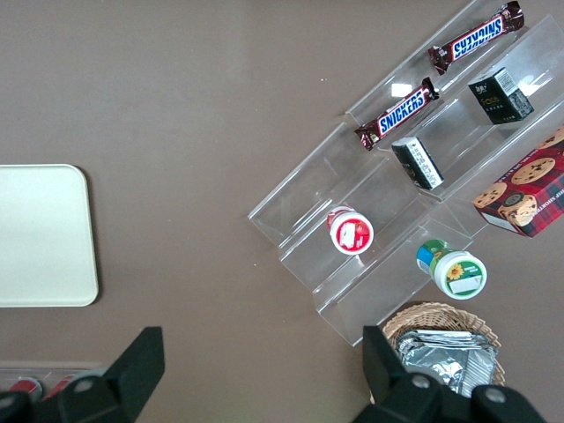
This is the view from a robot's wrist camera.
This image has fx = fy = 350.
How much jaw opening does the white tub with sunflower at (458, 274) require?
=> About 46 mm, judging by the image.
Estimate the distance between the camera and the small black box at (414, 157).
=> Close to 418 mm.
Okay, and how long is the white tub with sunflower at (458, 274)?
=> Roughly 80 mm.
